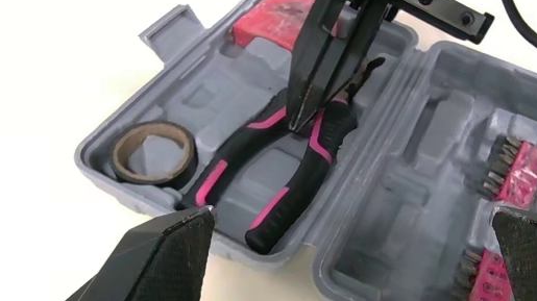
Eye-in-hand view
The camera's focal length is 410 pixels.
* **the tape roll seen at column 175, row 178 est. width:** 44 mm.
